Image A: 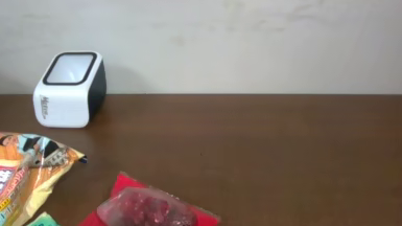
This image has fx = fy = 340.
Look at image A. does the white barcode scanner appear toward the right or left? left
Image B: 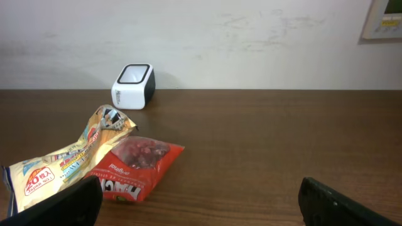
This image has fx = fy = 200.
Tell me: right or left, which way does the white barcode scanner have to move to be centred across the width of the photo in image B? right
